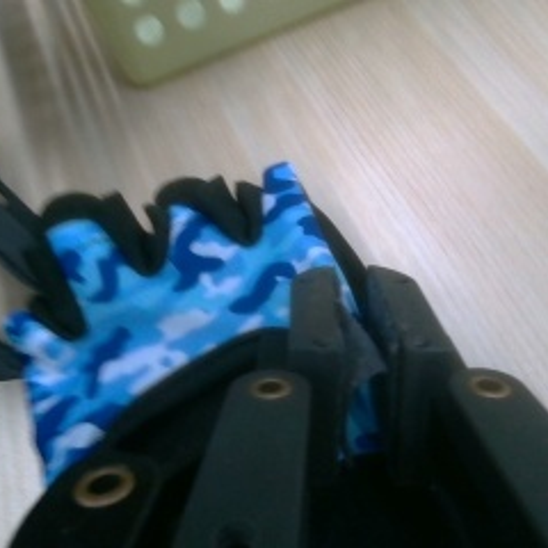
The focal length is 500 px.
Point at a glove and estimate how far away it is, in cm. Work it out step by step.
Position in the image: (165, 309)
Edges: (26, 355), (306, 201)
Size in the image = sqrt((306 - 26)^2 + (355 - 201)^2) = 320 px
True size ≈ 7.7 cm
Depth = focal length * true size / size in the image = 500 * 7.7 / 320 = 12.0 cm
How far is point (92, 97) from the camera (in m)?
0.188
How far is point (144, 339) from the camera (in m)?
0.116
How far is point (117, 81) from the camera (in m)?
0.190
